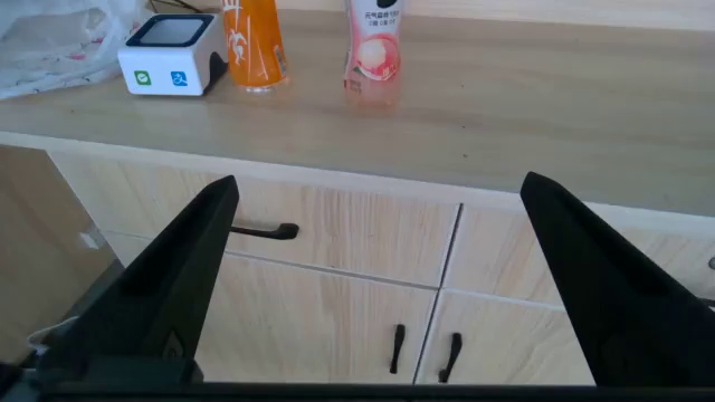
Input: i need the depth for point (428, 150)
Output: Approx. 365 millimeters.
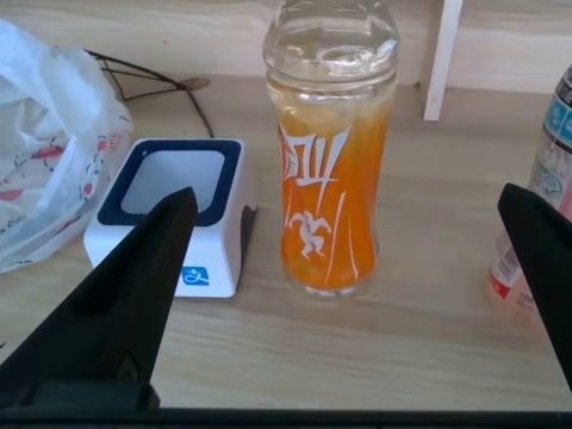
Input: i need the depth for point (421, 348)
Output: Approx. 241 millimeters.
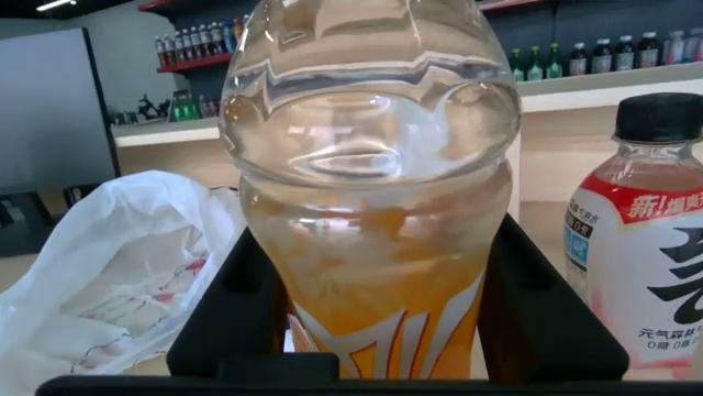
Input: i need the depth for point (659, 19)
Output: Approx. 1413 millimeters.
